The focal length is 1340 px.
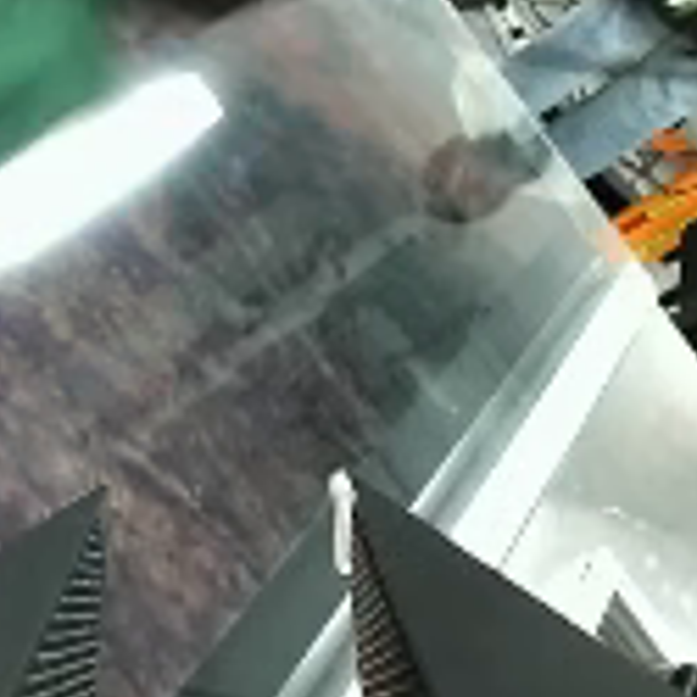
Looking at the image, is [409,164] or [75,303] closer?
[75,303]

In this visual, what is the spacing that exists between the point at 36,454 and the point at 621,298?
2.254 feet

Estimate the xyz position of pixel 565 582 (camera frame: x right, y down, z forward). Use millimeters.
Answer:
(148, 160, 938)

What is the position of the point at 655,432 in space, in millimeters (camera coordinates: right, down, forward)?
(253, 69, 1141)

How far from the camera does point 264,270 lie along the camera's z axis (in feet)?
2.741

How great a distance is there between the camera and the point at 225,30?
922mm

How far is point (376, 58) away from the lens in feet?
3.459

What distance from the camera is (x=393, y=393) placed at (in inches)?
34.80

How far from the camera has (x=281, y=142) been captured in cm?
91.1

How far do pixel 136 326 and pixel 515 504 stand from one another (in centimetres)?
33.0

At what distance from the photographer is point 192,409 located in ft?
2.402

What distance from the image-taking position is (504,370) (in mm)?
1001

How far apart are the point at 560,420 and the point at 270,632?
0.387 metres

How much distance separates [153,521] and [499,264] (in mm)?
466

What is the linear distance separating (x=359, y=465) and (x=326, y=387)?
0.052 m

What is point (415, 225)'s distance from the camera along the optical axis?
993mm

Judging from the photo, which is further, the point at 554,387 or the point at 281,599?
the point at 554,387

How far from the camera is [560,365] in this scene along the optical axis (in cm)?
106.5

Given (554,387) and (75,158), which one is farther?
(554,387)

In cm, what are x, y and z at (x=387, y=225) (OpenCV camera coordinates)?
(2.8, -8.8, 96.5)

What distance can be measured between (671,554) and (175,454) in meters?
0.506
